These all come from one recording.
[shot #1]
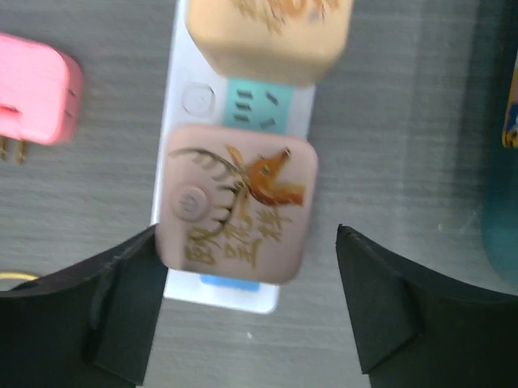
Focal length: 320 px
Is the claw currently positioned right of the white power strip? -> Yes
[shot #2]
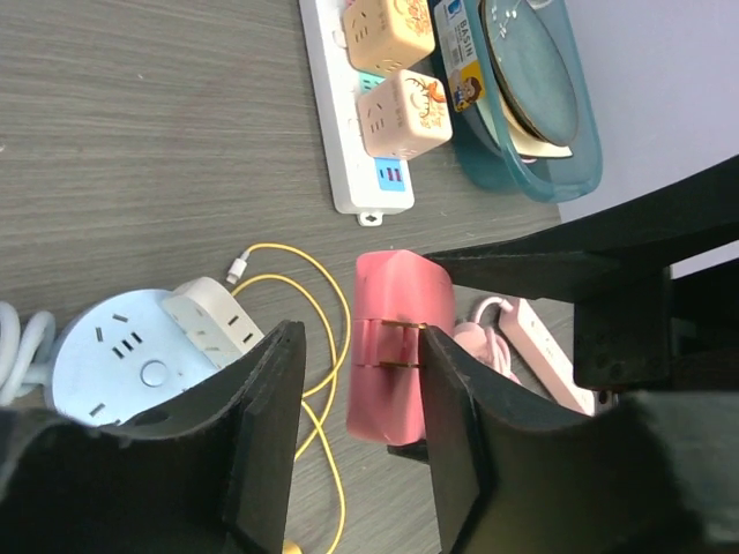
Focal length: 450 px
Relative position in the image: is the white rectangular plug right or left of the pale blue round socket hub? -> Right
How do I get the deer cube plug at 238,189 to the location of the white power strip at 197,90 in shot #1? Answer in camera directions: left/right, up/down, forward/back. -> Left: 3 cm, up: 5 cm, forward: 5 cm
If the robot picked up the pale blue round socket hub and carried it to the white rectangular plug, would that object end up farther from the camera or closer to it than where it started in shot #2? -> Farther
